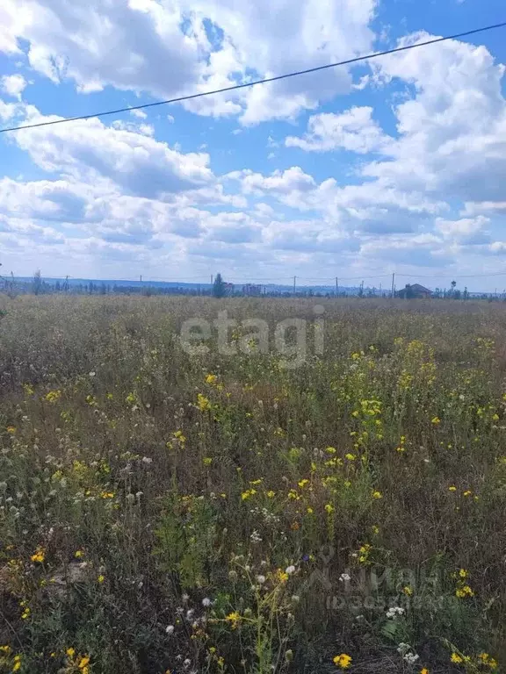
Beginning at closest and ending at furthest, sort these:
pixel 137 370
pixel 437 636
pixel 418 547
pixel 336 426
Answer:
pixel 437 636
pixel 418 547
pixel 336 426
pixel 137 370

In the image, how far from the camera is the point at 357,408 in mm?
4402

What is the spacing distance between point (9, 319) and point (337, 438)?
25.7 ft

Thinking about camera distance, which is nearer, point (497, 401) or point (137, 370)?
point (497, 401)

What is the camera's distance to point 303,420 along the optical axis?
4.53 meters

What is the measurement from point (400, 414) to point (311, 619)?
97.0 inches

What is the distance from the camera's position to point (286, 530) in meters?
2.91

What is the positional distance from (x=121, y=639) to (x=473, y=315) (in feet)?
44.8

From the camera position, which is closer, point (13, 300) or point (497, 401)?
point (497, 401)

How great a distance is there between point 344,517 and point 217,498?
0.91 meters

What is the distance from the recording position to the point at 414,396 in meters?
4.68

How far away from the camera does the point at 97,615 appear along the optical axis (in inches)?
83.3

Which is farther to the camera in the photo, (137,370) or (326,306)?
(326,306)

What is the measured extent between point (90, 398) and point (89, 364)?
1391 mm

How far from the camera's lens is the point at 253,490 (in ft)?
10.4

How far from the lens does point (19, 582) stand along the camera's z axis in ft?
8.02

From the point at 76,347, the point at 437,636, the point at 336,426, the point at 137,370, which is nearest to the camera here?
the point at 437,636

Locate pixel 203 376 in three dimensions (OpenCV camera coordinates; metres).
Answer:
(-0.59, 0.48, 5.52)

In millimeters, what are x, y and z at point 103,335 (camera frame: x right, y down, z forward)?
(-2571, -23, 7910)

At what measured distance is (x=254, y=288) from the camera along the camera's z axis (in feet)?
149

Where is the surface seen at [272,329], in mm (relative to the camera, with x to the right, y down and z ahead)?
(398, -151, 9289)

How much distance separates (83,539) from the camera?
9.15 feet

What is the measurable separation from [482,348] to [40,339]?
7.26m
